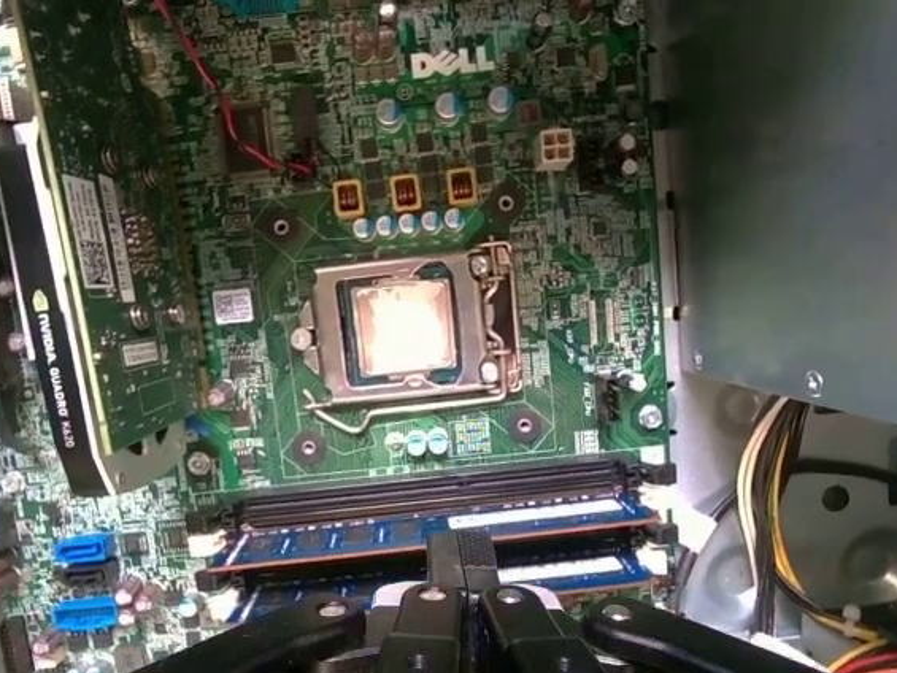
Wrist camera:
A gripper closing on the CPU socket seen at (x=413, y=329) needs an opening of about 0.05 metres.
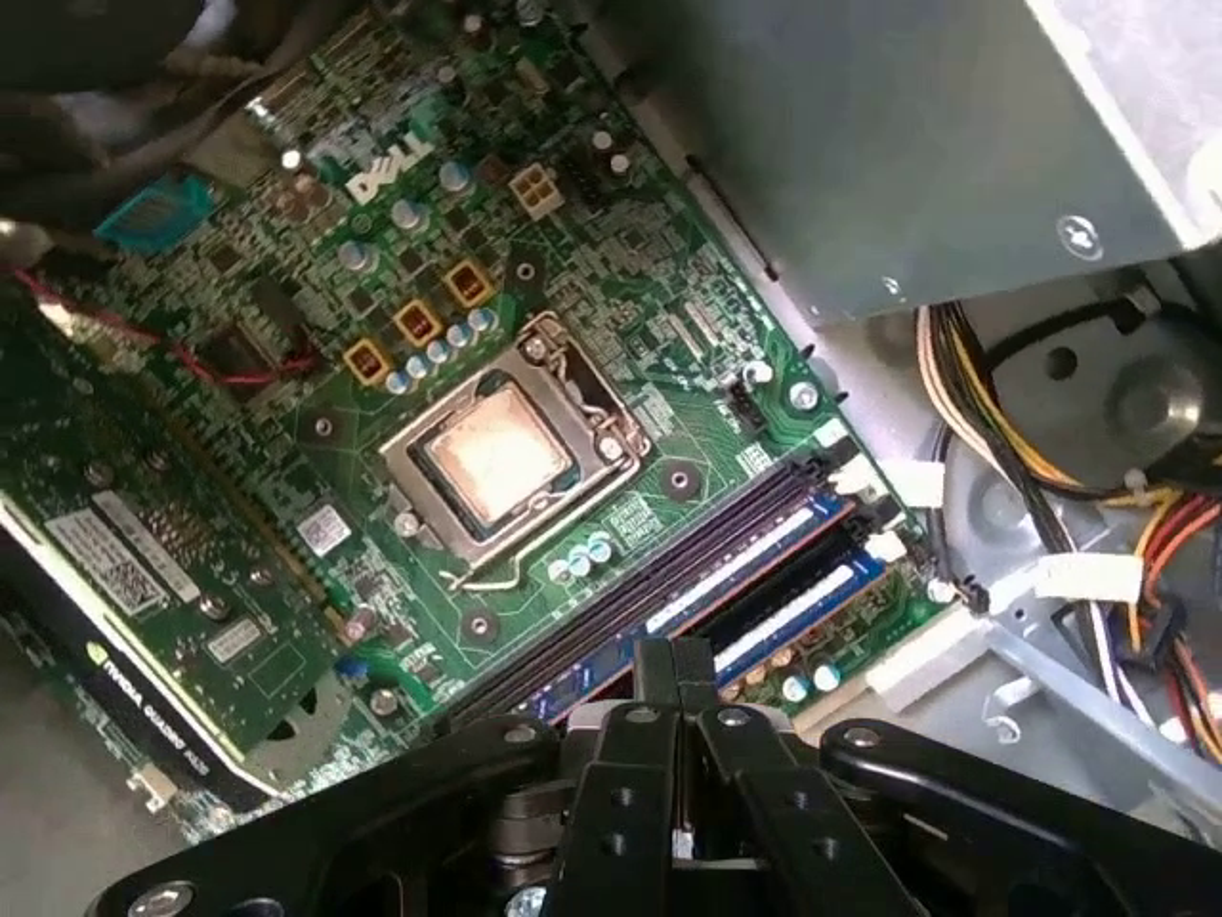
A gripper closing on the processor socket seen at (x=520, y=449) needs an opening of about 0.07 metres.
